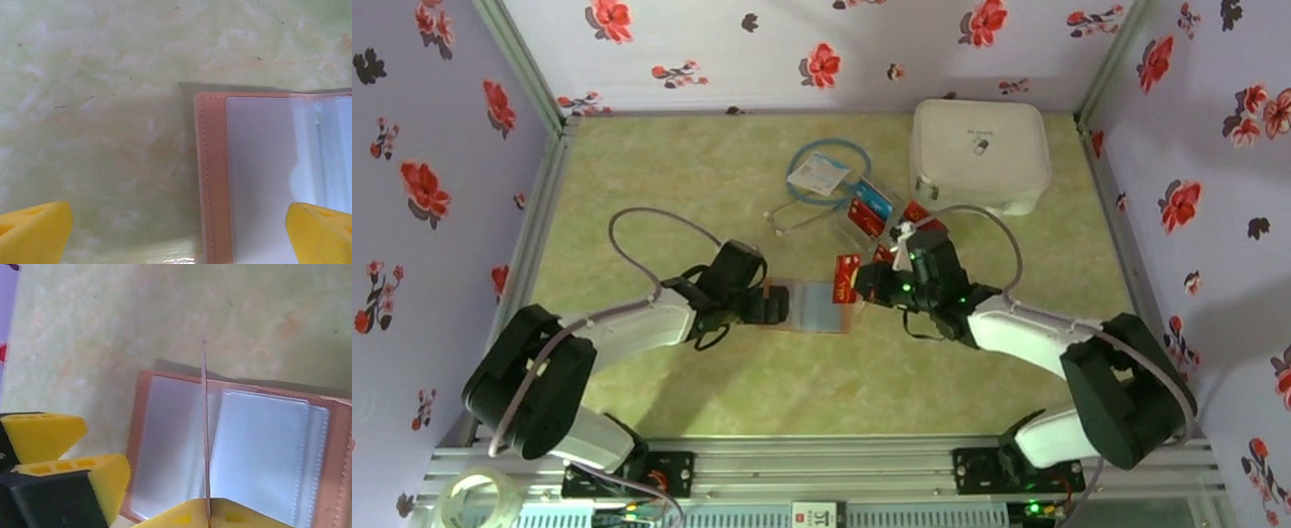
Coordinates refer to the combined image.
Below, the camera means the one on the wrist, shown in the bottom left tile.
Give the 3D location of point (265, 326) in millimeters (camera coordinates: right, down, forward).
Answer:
(50, -39, 199)

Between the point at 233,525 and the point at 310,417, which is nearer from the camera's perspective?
the point at 233,525

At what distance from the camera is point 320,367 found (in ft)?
0.557

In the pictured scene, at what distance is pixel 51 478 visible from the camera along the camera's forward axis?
0.605ft

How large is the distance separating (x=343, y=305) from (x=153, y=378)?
0.478 ft

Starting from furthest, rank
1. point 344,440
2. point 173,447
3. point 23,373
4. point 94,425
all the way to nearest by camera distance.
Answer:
1. point 23,373
2. point 94,425
3. point 173,447
4. point 344,440

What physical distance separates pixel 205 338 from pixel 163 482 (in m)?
0.100

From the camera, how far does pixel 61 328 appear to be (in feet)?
1.440

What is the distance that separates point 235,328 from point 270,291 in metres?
0.031

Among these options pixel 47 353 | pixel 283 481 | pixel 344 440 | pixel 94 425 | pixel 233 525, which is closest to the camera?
pixel 233 525

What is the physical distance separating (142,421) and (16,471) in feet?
0.346

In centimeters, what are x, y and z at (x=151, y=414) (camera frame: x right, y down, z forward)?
(-1.8, 1.3, 26.7)

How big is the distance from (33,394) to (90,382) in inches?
6.34

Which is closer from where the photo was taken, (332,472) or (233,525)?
(233,525)

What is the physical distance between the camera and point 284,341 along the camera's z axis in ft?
0.616

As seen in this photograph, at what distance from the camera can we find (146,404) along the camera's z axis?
0.276 meters

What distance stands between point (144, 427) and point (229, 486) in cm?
9.5

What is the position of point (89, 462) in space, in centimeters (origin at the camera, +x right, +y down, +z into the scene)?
(-4.8, 3.7, 20.9)

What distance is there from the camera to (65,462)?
8.08 inches

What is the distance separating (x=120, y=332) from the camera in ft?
1.067

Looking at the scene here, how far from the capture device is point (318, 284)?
17.4cm

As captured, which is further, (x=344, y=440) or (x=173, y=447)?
(x=173, y=447)

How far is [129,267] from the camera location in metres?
0.325
